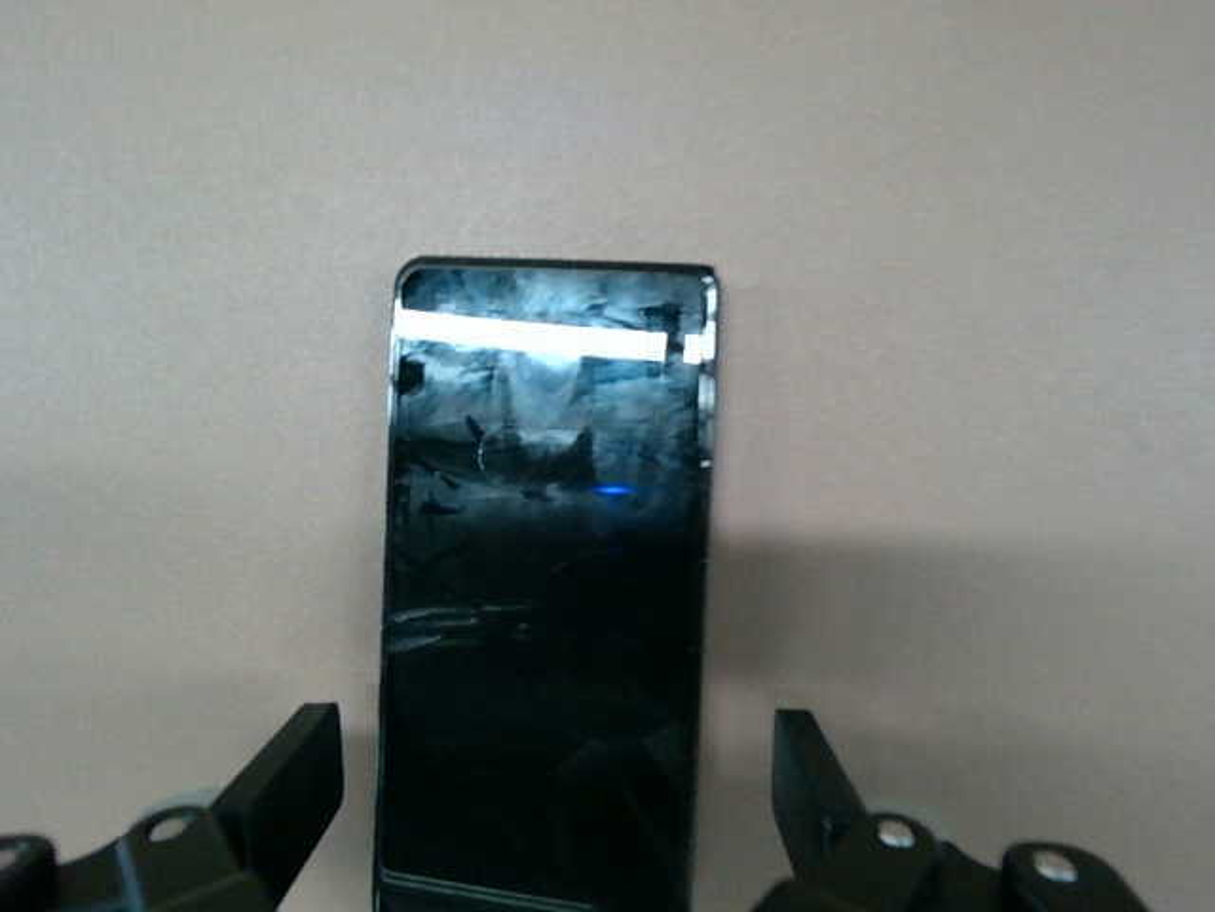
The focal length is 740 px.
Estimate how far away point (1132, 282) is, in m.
0.168
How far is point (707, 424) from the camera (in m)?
0.160
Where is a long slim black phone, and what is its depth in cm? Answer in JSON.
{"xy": [551, 398], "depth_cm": 16.0}
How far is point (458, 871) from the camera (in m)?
0.163
